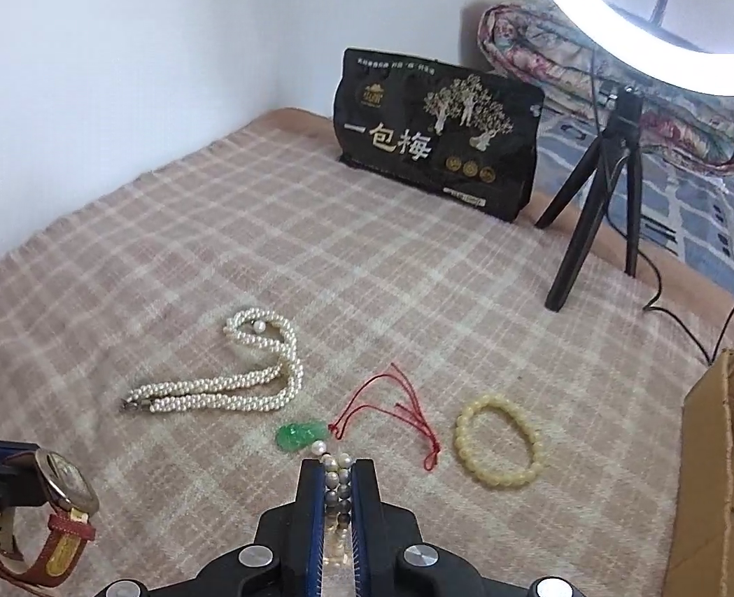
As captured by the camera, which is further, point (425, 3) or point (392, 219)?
point (425, 3)

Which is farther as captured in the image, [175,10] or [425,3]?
[425,3]

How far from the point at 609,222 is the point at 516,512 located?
0.401m

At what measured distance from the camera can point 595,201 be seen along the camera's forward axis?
31.7cm

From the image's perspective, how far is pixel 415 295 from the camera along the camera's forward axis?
334 millimetres

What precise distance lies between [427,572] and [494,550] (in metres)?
0.158

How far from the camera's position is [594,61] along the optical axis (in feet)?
2.671

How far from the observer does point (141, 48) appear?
0.404 m

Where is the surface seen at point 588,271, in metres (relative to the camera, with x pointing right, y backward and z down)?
(0.216, -0.382, -0.032)

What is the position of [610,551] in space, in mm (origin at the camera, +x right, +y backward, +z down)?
(142, -183, 135)

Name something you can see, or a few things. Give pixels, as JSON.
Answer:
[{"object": "thin pearl strand", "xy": [337, 467]}, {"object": "ring-light tripod", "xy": [598, 198]}]

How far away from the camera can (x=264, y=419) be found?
0.243 meters

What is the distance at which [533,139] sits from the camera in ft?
1.257

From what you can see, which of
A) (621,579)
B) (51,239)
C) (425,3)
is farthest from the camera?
(425,3)

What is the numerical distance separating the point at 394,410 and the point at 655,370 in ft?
0.733

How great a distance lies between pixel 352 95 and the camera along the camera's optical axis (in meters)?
0.466

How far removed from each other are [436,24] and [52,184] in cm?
85.5

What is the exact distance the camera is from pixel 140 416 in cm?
23.5
